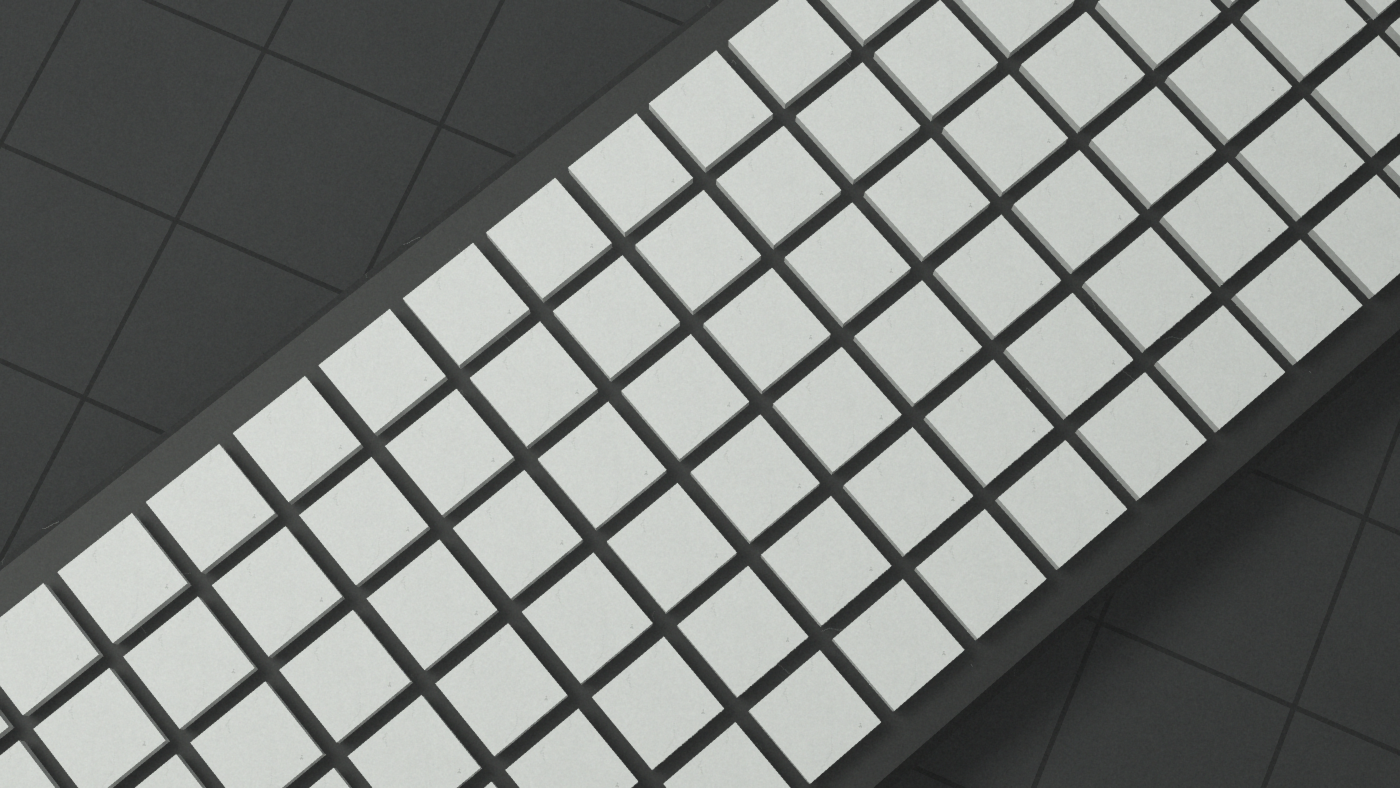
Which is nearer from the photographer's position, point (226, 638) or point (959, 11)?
point (226, 638)

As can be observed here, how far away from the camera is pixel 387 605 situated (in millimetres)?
352

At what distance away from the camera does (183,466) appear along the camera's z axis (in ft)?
1.18

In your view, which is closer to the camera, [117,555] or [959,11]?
[117,555]

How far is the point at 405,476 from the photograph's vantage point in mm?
360

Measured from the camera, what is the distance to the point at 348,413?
0.36 meters

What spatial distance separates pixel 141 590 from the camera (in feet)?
1.16

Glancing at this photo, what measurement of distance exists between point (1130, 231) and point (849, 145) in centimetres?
5.3

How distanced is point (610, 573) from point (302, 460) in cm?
5.8

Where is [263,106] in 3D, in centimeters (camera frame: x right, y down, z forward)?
(-8.3, -5.5, 38.9)

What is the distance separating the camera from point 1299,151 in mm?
370

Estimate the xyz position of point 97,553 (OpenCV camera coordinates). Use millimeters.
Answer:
(-104, 28, 354)

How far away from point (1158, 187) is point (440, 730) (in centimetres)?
16.0

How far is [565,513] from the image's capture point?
358mm

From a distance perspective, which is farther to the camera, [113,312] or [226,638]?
[113,312]

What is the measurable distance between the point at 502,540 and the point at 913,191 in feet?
0.32

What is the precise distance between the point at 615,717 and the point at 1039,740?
0.08 m

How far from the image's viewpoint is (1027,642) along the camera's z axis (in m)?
0.35

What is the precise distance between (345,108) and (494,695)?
0.12m

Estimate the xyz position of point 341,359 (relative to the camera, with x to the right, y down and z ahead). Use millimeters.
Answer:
(-63, -6, 361)

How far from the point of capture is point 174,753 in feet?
1.15
